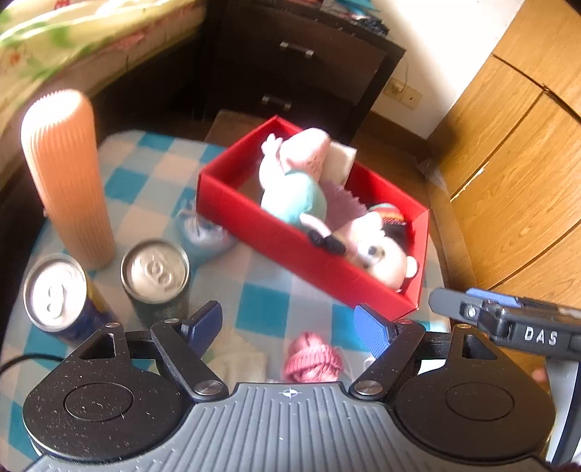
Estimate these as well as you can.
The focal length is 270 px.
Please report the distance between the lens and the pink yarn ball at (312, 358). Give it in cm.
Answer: Estimated at 23.6 cm.
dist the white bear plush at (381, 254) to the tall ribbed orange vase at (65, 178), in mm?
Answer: Best guess: 314 mm.
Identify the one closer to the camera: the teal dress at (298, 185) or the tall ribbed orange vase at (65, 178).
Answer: The tall ribbed orange vase, by the look of it.
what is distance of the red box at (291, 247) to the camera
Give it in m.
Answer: 0.293 m from the camera.
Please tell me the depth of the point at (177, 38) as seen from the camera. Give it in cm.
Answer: Roughly 47.7 cm from the viewpoint.
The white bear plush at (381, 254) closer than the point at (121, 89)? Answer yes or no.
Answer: yes
